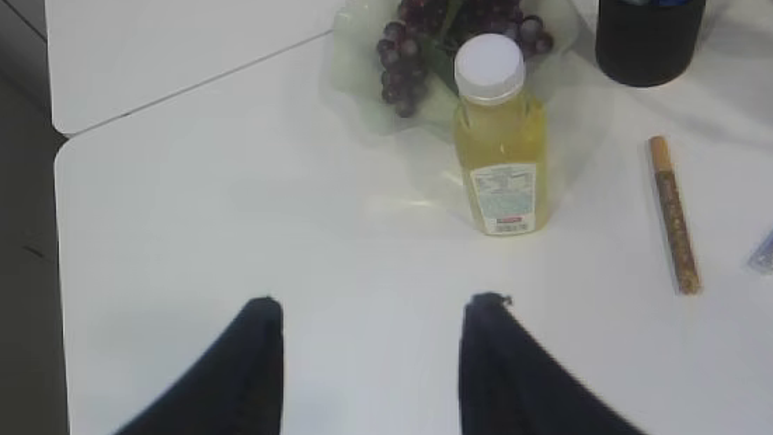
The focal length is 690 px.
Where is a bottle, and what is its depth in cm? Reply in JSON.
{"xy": [500, 135], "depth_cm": 43.9}
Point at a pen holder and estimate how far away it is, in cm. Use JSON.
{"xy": [654, 10], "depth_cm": 51.0}
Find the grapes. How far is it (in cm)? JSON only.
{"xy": [448, 24], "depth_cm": 60.3}
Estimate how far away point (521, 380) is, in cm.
8.9
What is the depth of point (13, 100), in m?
1.42
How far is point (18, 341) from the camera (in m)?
1.12
